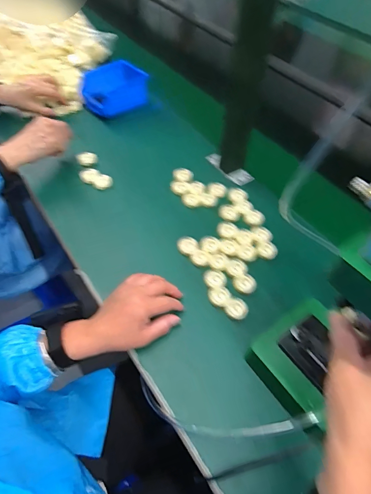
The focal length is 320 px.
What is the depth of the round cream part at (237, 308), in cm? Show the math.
Endpoints: (227, 302), (246, 316)
True span ~ 3.6 cm
Span in the image = sqrt((246 - 227)**2 + (316 - 302)**2) = 24 px
Distance = focal length * true span / span in the image = 320 * 3.6 / 24 = 48.0 cm
